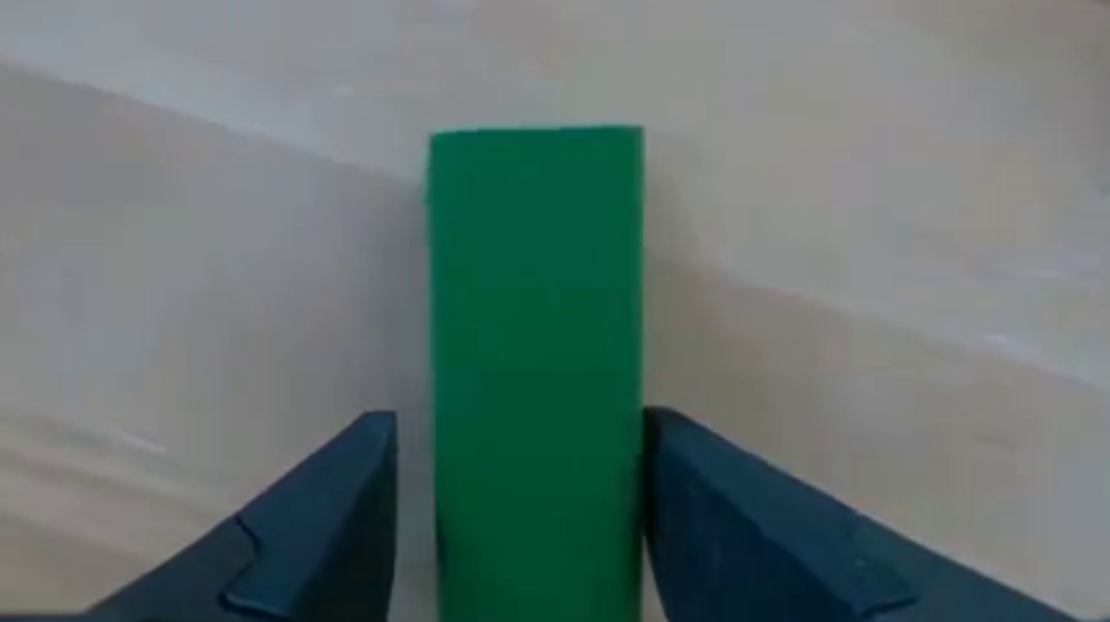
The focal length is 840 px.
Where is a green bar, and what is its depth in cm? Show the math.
Position in the image: (535, 426)
Edge pixels: (434, 441), (641, 441)
Size in the image = 641 − 434 = 207 px
True size ≈ 2.3 cm
Distance from the camera = focal length × true size ÷ size in the image = 840 × 2.3 ÷ 207 = 9.3 cm
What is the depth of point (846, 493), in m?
0.108
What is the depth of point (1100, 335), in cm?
10.3
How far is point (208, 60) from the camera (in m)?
0.112
